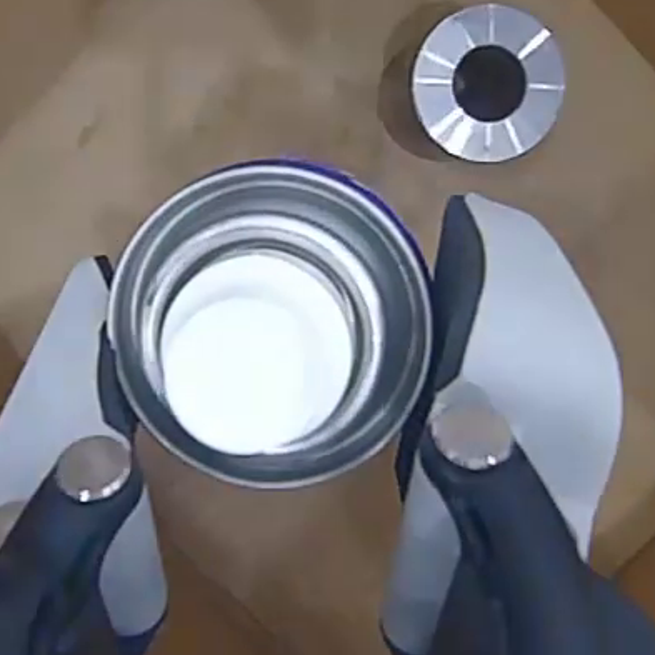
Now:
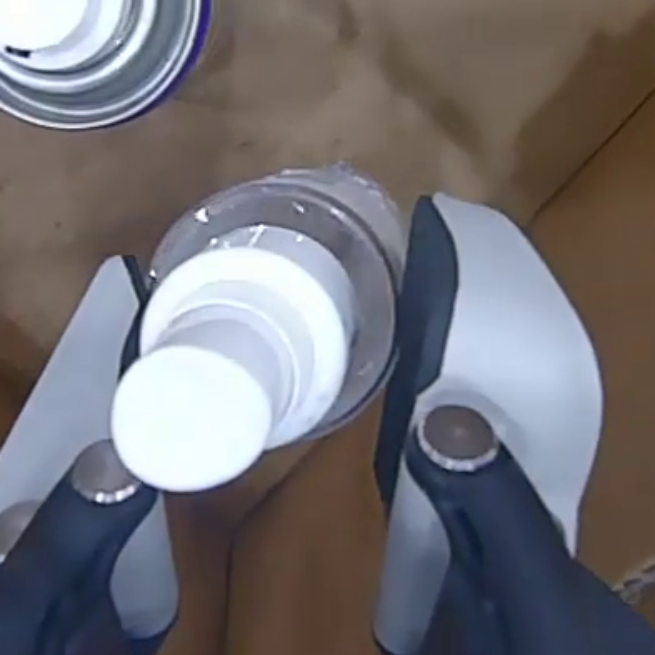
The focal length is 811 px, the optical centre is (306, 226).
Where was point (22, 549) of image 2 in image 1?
on the gripper
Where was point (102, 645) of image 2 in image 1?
on the gripper
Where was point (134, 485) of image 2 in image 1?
on the gripper
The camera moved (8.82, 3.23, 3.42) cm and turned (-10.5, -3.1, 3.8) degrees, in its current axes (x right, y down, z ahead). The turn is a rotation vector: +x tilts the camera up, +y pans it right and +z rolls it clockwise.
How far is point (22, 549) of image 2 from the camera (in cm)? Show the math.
Match in image 1: it moves with the camera, so can't triangulate
Depth ≈ 8.2 cm
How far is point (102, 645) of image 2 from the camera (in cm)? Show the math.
Match in image 1: it moves with the camera, so can't triangulate
Depth ≈ 8.3 cm
